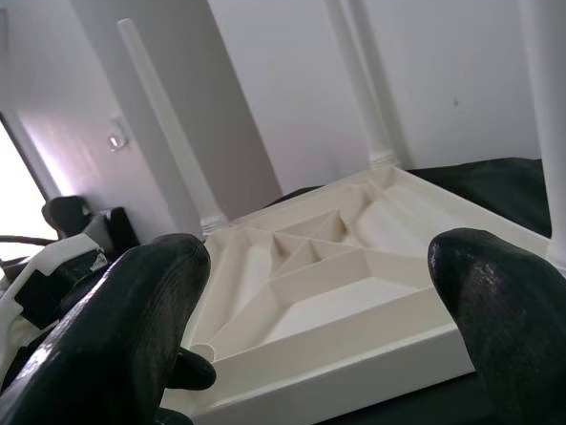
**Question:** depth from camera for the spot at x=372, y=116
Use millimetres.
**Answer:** 687 millimetres.

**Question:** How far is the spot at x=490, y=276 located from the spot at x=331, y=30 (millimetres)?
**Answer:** 699 millimetres.

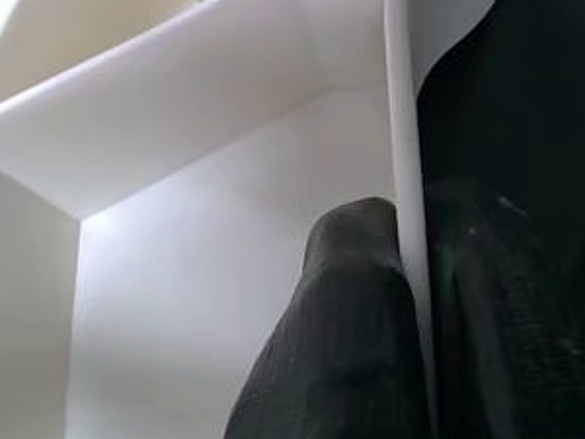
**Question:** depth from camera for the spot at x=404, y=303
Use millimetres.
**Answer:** 70 millimetres.

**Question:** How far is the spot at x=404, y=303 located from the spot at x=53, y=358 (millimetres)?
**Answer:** 84 millimetres.

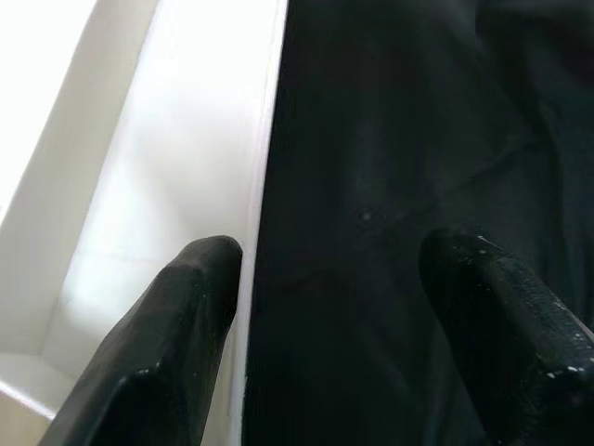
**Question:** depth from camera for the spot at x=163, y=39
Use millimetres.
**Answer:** 181 millimetres.

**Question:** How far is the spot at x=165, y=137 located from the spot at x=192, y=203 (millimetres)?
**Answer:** 37 millimetres.

